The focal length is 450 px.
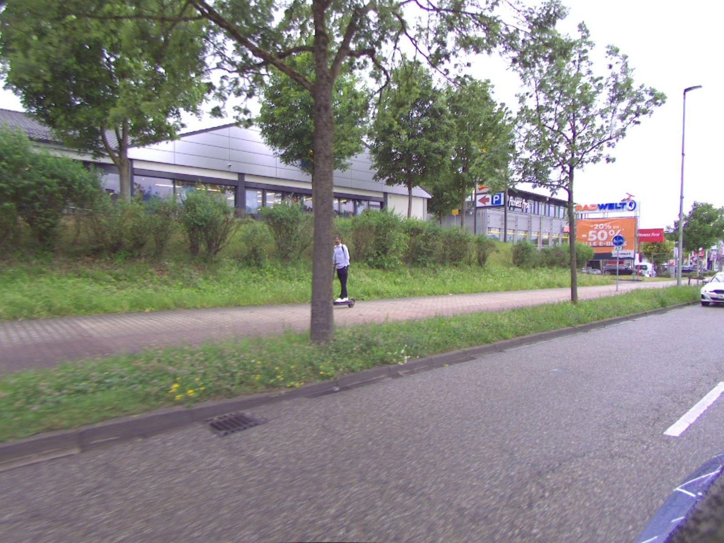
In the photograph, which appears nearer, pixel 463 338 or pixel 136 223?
pixel 463 338

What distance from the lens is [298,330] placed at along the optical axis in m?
7.39

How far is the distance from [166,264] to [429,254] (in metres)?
13.6

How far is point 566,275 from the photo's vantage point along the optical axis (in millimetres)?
28127

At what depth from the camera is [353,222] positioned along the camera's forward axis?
791 inches

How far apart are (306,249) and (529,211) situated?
51.7 m

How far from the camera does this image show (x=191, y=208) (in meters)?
14.2

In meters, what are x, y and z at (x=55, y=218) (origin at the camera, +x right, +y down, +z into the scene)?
(-8.38, -1.39, 11.68)

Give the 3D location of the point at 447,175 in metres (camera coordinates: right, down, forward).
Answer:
(6.43, -6.95, 34.43)

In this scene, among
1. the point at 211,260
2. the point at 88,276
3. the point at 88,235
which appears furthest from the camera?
the point at 211,260

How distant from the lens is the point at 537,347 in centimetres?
884

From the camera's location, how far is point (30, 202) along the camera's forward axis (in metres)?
11.9

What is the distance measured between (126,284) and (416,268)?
534 inches

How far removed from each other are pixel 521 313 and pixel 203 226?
9680mm

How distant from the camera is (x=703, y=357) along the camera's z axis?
26.1 ft

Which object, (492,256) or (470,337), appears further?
(492,256)

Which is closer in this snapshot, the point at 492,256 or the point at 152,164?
the point at 152,164

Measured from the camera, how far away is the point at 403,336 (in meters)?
7.69

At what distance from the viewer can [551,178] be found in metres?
13.4

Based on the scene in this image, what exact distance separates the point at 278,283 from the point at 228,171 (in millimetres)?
14724

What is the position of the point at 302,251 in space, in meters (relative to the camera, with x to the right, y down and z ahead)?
(-2.44, -0.76, 18.05)

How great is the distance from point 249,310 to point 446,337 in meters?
5.39

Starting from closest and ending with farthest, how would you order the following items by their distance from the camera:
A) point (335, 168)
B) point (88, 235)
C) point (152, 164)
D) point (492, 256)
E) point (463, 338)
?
point (335, 168) < point (463, 338) < point (88, 235) < point (152, 164) < point (492, 256)
